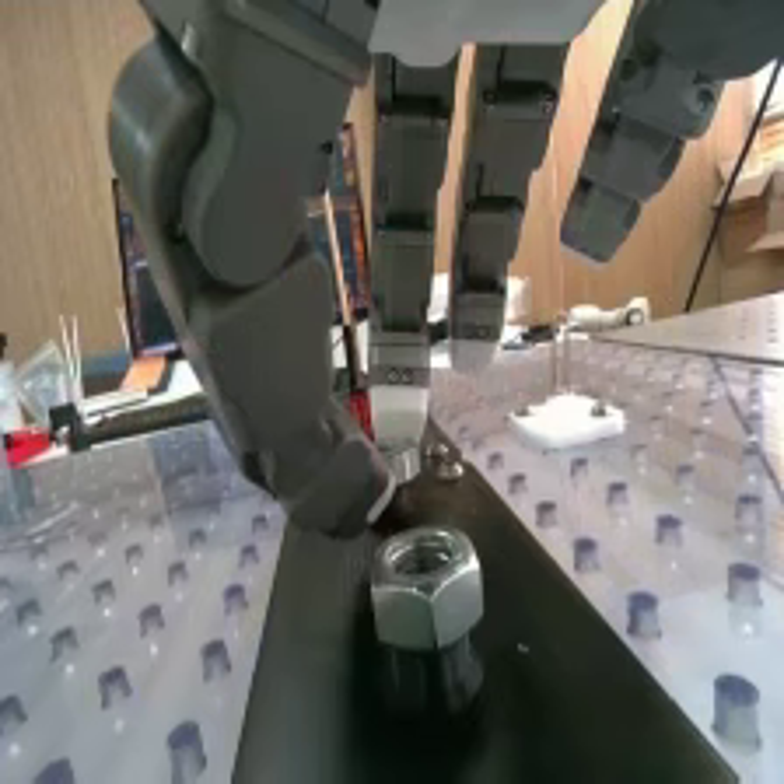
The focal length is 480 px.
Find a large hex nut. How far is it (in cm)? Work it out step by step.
Location: (425, 582)
Edge pixels: (372, 589), (481, 589)
Apparent size = 481 - 372 = 109 px
Real size ≈ 1.8 cm
Distance = focal length * real size / apparent size = 480 * 1.8 / 109 = 7.9 cm
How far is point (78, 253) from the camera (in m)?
2.497
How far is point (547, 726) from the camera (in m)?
0.074
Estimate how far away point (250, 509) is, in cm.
20.6
